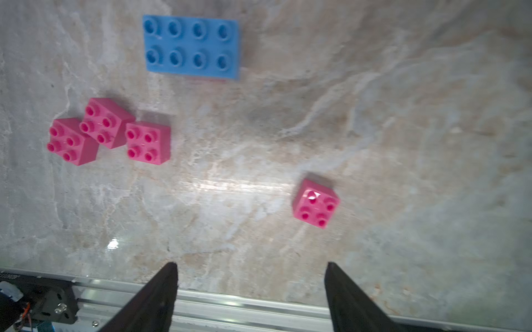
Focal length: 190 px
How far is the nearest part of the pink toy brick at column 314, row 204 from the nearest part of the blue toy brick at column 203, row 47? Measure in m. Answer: Roughly 0.097m
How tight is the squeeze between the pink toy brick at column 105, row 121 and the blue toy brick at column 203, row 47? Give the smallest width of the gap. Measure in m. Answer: Roughly 0.056m
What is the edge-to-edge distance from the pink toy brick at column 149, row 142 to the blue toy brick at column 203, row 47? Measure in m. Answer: Roughly 0.043m
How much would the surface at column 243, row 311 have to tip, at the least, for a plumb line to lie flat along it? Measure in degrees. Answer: Roughly 90°
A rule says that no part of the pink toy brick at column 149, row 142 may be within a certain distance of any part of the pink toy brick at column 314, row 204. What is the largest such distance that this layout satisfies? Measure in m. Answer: Roughly 0.125m
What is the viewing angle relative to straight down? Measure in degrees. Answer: Roughly 18°
